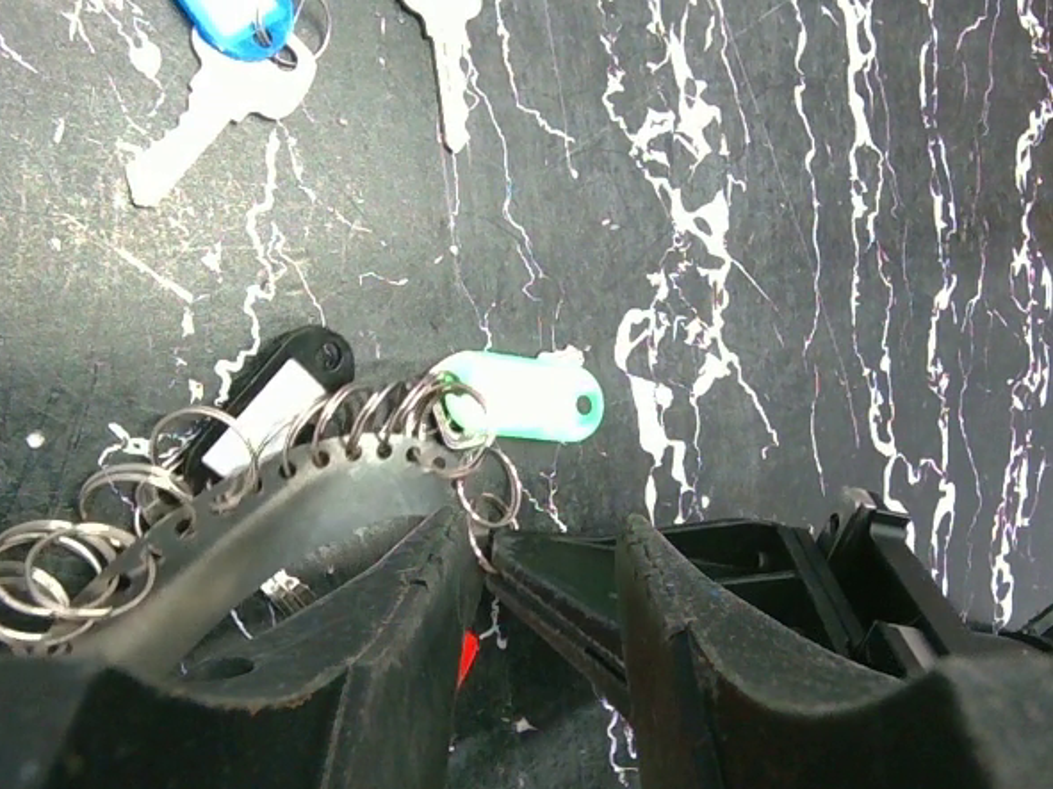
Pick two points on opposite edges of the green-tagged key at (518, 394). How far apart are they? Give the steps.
True size ≈ 2.3 cm
Edge pixels: (516, 438), (521, 356)
Apparent size = √((521 - 516)² + (438 - 356)²) = 82 px
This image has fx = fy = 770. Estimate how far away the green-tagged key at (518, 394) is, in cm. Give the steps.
Depth = focal length × true size / apparent size = 770 × 2.3 / 82 = 21.6 cm
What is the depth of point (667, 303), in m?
0.252
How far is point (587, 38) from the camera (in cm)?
22.4
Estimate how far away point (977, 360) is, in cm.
38.5
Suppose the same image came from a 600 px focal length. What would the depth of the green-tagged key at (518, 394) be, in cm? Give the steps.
Depth = focal length × true size / apparent size = 600 × 2.3 / 82 = 16.8 cm
